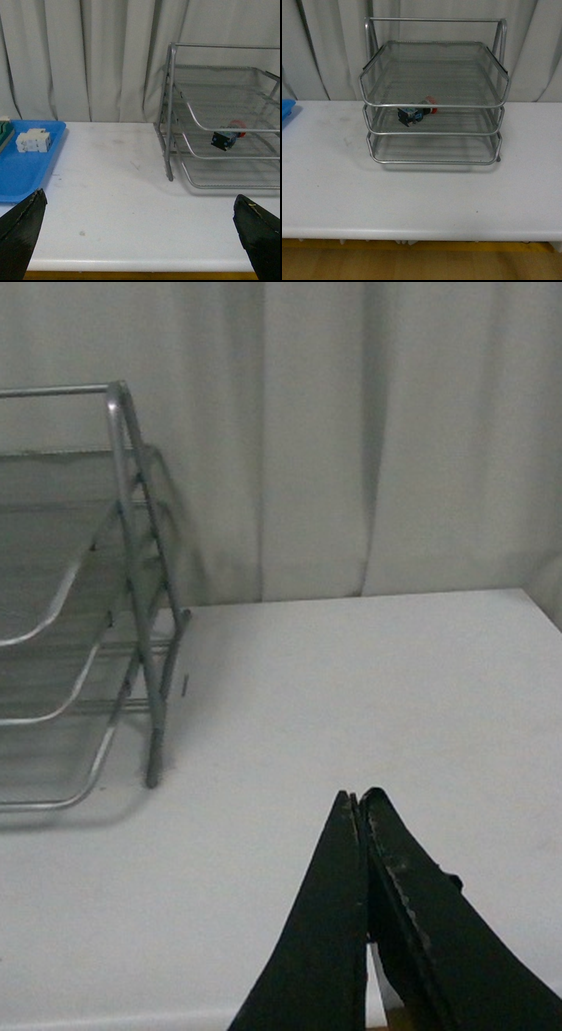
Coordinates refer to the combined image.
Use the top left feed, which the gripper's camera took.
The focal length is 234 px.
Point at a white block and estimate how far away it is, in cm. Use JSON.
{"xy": [34, 141], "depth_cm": 58.0}
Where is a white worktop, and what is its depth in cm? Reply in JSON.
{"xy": [115, 193], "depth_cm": 47.5}
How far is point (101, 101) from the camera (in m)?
0.701
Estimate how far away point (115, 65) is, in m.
0.642
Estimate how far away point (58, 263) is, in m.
0.343
